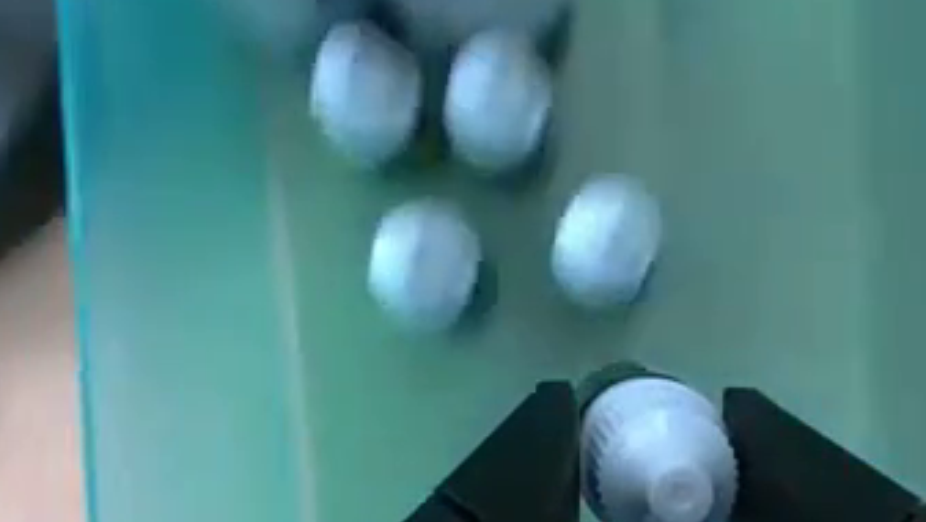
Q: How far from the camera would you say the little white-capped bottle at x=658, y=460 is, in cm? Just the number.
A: 9.1
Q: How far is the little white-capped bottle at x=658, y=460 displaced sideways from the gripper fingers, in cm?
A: 0.3 left
